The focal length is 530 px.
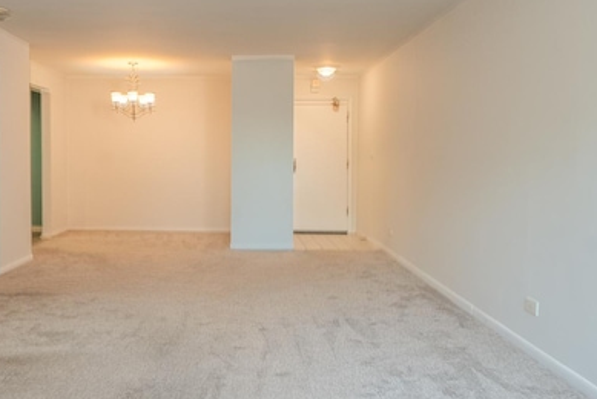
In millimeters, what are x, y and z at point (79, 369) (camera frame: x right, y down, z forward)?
(-1228, 949, 2864)

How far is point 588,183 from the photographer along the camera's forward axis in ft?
9.41

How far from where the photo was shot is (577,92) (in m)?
2.93

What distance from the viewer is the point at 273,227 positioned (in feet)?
22.3

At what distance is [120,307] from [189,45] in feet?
9.75

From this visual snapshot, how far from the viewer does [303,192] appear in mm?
8332

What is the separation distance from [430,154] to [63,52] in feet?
14.0

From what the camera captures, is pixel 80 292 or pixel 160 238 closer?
pixel 80 292

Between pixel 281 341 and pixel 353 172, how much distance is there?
5181 mm

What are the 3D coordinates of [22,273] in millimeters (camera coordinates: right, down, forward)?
(-2754, 748, 4998)

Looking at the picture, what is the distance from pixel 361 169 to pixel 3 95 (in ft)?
16.6

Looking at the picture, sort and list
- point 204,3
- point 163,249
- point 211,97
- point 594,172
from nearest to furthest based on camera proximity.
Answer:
point 594,172
point 204,3
point 163,249
point 211,97

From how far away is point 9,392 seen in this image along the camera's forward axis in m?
2.54

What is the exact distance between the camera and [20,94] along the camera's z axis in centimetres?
525

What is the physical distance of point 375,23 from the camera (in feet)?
16.3

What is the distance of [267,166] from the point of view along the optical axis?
669 cm

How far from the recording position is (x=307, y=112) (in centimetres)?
821

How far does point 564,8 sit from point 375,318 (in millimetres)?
2329

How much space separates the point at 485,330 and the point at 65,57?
5463mm

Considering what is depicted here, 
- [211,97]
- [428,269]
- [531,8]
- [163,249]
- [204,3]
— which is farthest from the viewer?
[211,97]

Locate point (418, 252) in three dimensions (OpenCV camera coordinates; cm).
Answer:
(117, 52, 556)

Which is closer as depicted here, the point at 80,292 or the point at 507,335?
the point at 507,335

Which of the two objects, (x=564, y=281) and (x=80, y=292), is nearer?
(x=564, y=281)
